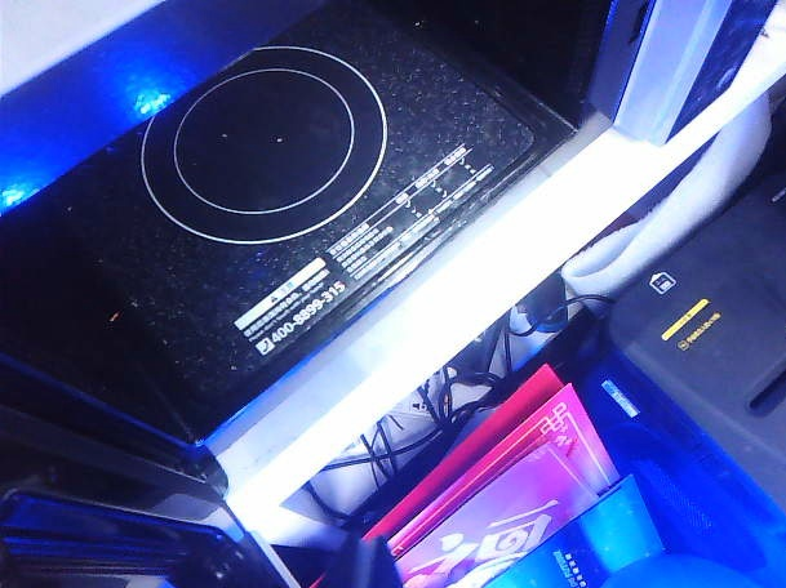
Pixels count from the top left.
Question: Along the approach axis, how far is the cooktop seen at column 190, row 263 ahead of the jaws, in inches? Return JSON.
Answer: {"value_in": 10.0}

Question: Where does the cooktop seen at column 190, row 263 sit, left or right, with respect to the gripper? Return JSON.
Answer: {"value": "left"}

